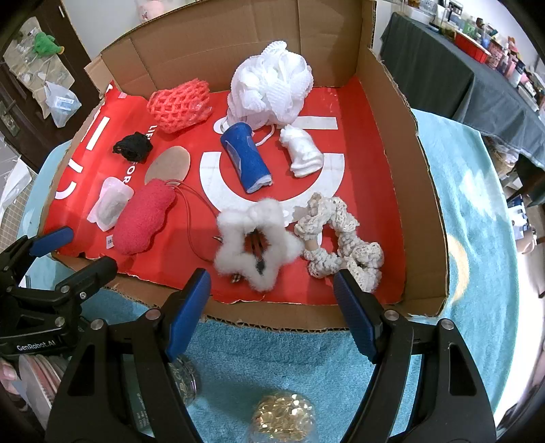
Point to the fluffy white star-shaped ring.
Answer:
[257,244]

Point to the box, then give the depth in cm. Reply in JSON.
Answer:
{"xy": [307, 324], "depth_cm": 9.9}

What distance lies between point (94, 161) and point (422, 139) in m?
0.416

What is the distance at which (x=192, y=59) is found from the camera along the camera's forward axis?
0.199 m

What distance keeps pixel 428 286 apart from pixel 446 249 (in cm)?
2.2

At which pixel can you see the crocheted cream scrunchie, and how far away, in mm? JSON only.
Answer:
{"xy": [341, 240], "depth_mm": 138}

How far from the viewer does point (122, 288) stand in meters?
0.118

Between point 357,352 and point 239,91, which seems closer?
point 357,352

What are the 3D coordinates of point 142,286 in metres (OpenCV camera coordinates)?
(-0.095, 0.052, 0.130)

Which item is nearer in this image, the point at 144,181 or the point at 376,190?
the point at 376,190

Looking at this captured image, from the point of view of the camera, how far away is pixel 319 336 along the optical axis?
129 millimetres

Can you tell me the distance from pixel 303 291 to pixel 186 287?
81mm

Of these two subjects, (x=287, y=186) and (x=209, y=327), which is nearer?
(x=209, y=327)

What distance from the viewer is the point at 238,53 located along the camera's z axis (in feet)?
0.638

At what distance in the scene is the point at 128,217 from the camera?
0.144 meters

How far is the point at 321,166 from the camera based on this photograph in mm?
170

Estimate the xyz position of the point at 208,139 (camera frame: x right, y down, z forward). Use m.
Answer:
(-0.067, -0.083, 0.208)

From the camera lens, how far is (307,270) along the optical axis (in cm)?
14.5

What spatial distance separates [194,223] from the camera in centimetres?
17.0

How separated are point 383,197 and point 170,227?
7.00 inches
